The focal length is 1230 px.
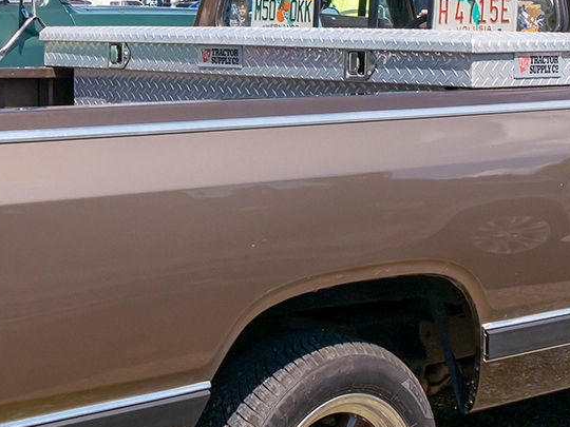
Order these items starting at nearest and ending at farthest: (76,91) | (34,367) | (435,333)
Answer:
(34,367) → (435,333) → (76,91)

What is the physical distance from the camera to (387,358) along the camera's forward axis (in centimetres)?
316

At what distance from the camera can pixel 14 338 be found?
7.96 ft

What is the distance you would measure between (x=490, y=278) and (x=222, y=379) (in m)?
0.79

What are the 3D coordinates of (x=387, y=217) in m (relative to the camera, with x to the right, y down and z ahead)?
(0.25, 0.01, 2.98)

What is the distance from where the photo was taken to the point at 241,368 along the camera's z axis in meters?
2.94

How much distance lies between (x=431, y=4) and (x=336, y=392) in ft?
5.58

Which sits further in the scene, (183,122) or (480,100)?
(480,100)

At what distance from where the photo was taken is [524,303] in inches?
132

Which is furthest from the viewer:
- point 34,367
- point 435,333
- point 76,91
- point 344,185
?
point 76,91

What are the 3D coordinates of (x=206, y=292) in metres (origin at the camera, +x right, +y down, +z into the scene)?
(-0.17, 0.17, 2.69)

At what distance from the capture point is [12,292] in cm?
241

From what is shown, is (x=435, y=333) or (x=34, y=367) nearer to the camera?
(x=34, y=367)

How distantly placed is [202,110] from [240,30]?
1497mm

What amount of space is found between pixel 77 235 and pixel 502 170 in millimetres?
1249

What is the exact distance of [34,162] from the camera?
244cm

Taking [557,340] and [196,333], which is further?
[557,340]

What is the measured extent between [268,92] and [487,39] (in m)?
0.97

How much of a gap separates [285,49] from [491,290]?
113cm

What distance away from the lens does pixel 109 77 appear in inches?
183

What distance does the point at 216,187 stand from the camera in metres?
2.68

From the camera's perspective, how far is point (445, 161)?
3111 mm

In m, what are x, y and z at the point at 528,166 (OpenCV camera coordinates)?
(0.65, -0.13, 3.29)
